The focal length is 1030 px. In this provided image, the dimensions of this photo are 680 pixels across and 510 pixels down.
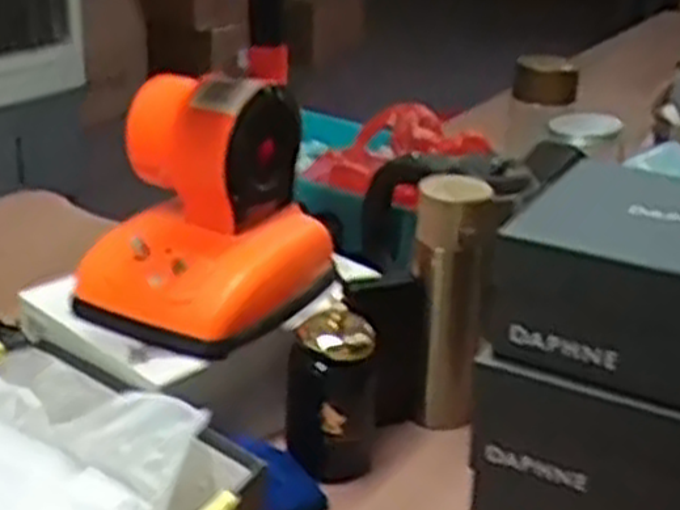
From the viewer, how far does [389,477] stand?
0.851 m

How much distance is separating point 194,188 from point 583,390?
40.2 cm

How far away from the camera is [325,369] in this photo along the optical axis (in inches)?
34.10

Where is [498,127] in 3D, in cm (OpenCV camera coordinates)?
(21.1, -16.9, 138.4)

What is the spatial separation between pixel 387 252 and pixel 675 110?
444mm

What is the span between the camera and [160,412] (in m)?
0.810

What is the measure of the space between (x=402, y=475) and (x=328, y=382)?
9.8cm

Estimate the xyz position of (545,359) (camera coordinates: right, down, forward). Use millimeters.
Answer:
(140, 72, 712)

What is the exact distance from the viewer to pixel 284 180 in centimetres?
95.4

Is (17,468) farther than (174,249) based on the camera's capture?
No

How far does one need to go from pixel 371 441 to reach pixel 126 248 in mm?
277

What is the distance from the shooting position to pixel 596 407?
70.1cm

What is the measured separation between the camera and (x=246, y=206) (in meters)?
0.902

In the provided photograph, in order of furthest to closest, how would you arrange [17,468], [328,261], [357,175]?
1. [357,175]
2. [328,261]
3. [17,468]

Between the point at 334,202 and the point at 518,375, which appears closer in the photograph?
the point at 518,375

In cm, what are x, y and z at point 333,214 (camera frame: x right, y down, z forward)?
(-0.7, -4.6, 116.1)

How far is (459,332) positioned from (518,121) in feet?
1.485

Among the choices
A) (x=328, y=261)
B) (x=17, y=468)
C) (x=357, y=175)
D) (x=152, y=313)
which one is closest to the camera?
(x=17, y=468)

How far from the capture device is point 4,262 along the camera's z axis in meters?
1.450

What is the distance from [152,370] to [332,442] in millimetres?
166

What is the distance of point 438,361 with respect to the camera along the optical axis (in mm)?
959

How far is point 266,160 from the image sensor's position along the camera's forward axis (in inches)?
36.71

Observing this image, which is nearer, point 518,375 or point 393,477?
point 518,375
